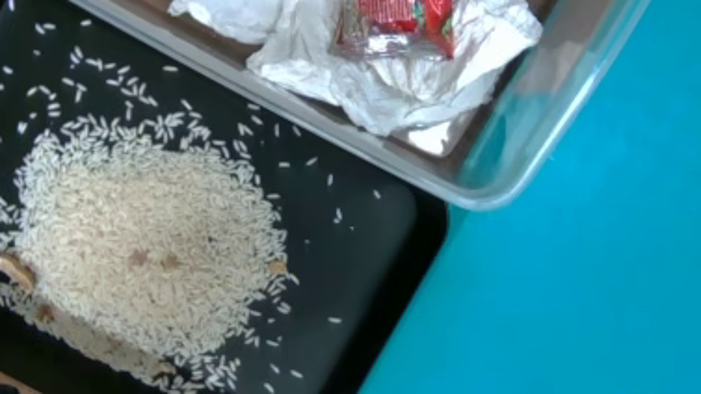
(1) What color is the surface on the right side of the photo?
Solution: Bright turquoise blue
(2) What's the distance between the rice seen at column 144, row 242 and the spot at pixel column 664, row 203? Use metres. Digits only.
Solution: 0.277
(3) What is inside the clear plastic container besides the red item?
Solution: There is crumpled white paper-like material in it.
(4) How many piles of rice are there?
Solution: One pile
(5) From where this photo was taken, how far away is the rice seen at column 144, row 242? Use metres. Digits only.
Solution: 0.321
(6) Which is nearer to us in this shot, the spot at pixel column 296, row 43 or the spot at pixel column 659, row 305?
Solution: spot at pixel column 296, row 43
